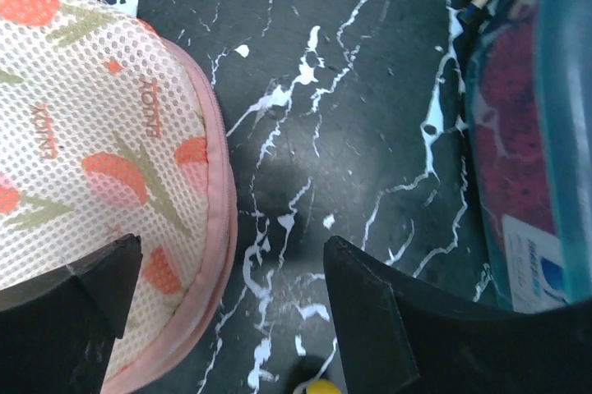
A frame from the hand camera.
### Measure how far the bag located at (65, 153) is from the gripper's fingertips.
I estimate 3.0 inches.

